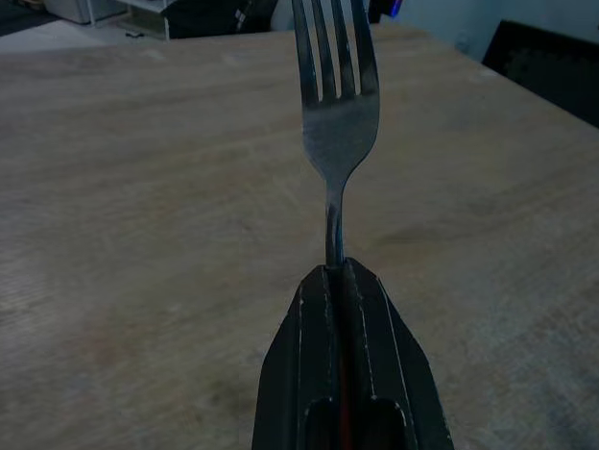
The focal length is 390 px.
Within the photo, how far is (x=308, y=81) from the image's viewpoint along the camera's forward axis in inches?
4.86

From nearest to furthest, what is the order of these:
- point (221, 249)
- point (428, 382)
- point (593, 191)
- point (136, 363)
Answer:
point (428, 382) < point (136, 363) < point (221, 249) < point (593, 191)

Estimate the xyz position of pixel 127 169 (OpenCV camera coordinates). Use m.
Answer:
(-0.138, -0.044, 0.317)

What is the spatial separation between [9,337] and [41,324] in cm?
1.5

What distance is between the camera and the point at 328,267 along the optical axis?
101mm

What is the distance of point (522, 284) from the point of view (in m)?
0.285

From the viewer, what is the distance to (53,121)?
34.9cm

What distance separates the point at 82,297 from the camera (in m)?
0.234

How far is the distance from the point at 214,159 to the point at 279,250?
11.5 centimetres

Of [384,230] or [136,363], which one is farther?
[384,230]

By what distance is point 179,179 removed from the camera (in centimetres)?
31.7

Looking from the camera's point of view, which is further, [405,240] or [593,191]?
[593,191]

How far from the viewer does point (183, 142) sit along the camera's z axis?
35.2 centimetres

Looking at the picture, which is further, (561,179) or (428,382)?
(561,179)

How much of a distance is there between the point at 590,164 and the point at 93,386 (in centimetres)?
48.9

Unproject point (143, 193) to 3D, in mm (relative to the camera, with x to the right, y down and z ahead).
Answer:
(-118, -24, 300)

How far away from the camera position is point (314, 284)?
9.1 centimetres

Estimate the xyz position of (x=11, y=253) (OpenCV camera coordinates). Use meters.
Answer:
(-0.179, 0.018, 0.247)

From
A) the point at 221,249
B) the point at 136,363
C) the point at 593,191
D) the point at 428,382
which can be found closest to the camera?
the point at 428,382

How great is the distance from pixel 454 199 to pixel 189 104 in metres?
0.272

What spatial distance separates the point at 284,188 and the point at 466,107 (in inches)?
11.00

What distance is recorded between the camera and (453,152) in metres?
0.395

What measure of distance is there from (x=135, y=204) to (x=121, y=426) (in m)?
0.156
